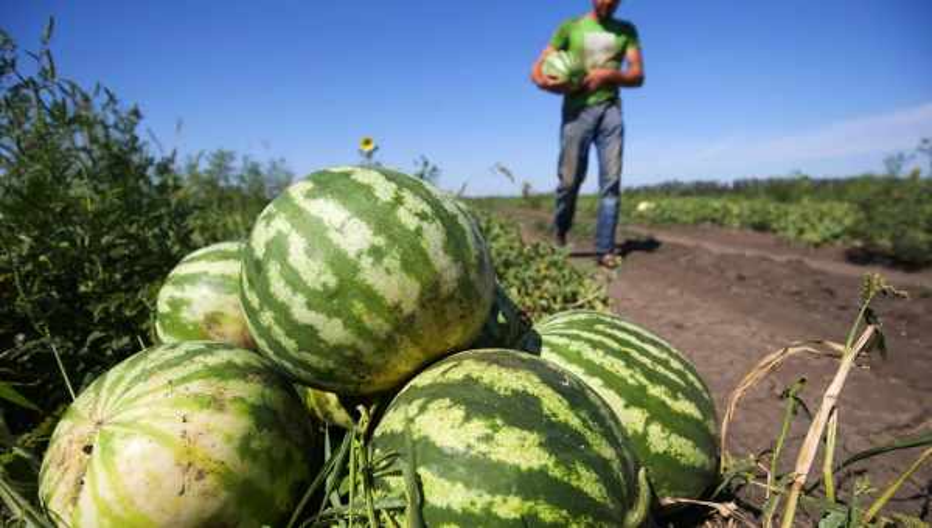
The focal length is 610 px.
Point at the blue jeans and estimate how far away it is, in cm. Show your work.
Pixel: (578, 162)
Opposite edges: (592, 106), (595, 250)
Apparent size = sqrt((595 - 592)^2 + (250 - 106)^2) = 144 px
Actual size ≈ 95.8 cm
Distance from the camera = focal length * actual size / apparent size = 610 * 95.8 / 144 = 405.8 cm
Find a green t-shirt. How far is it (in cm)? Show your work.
Pixel: (595, 52)
Opposite edges: (584, 106), (600, 22)
Apparent size = sqrt((600 - 584)^2 + (106 - 22)^2) = 86 px
Actual size ≈ 57.1 cm
Distance from the camera = focal length * actual size / apparent size = 610 * 57.1 / 86 = 405.0 cm
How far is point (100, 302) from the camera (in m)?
1.85
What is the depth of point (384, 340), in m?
1.36
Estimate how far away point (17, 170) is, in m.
1.91
